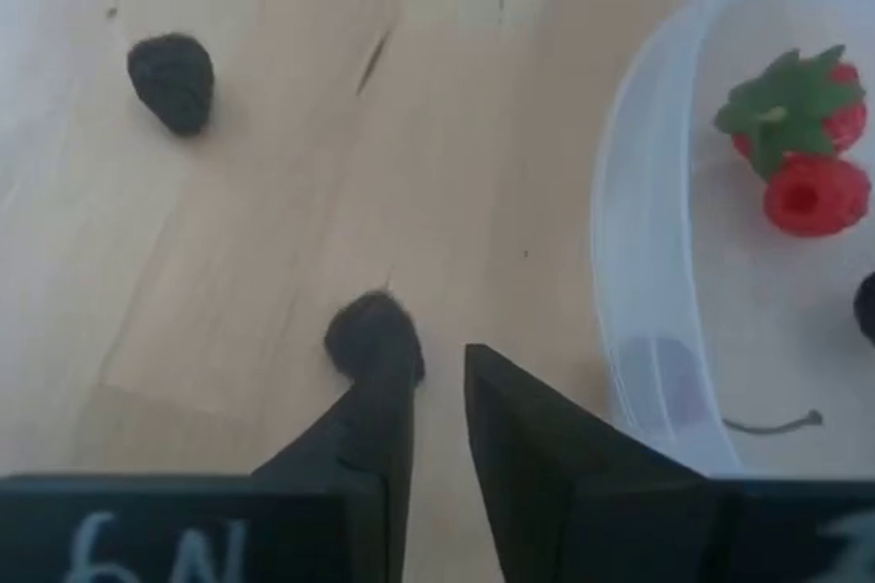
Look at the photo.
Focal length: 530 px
Question: Where's the red berry at (819, 191) relative to the claw, left or right?
Answer: Right.

Question: how much up/down does the arm need to go, in the gripper frame, to face the red berry at (819, 191) straight on
(Unit: millimetres) No need to be exact.
Answer: 30 mm up.

Question: With 40 mm more along my pointing direction, would I still be short of the red berry at (819, 191)? True or false?
Answer: True.

